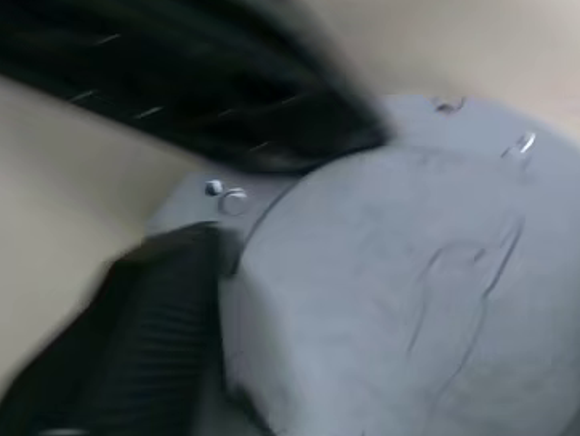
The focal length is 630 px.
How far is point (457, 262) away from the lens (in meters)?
0.095

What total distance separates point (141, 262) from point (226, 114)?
0.032 metres

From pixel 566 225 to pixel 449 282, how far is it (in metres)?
0.022

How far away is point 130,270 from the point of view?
0.257 ft

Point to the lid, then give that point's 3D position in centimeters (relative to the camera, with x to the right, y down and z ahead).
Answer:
(417, 332), at (1.8, 1.6, 9.0)

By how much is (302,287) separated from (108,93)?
4.2 centimetres

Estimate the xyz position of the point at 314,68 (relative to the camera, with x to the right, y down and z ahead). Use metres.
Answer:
(0.004, -0.024, 0.100)

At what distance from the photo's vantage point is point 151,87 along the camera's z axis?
0.097m

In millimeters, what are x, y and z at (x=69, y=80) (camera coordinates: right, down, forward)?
(-33, -21, 96)

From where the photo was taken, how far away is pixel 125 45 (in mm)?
92

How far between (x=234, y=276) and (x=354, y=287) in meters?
0.019

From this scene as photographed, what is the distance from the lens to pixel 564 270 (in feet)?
0.306

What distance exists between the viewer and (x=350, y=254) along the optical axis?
9.7cm

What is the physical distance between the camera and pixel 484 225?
98 mm

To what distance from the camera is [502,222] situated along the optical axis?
0.321 feet
